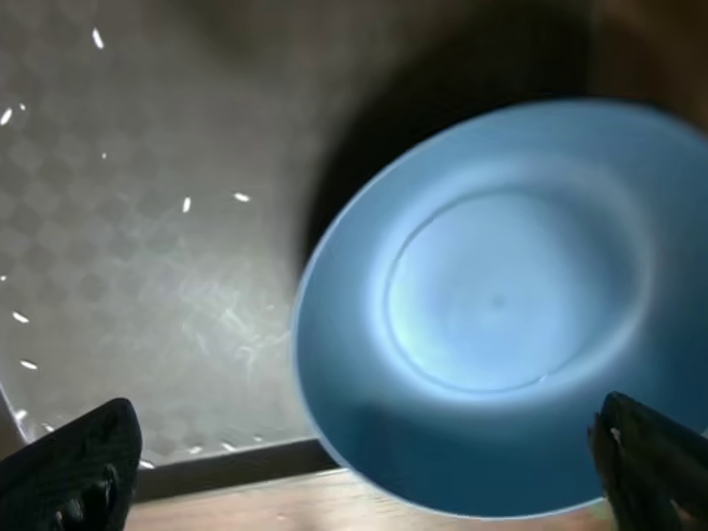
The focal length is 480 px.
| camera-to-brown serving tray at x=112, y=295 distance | 22 centimetres |
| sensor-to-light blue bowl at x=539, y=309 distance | 25 centimetres |
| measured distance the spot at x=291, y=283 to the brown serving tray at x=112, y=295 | 8 centimetres |
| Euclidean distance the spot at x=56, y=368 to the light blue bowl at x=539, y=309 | 25 centimetres |
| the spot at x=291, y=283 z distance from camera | 24 centimetres |
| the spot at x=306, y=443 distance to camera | 27 centimetres |
